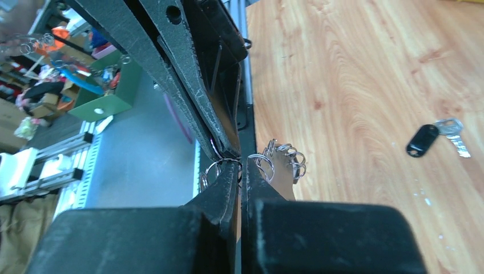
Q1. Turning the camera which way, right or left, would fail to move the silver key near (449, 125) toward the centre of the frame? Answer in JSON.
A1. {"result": "left"}

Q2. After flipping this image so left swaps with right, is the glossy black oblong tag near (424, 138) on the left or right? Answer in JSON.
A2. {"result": "left"}

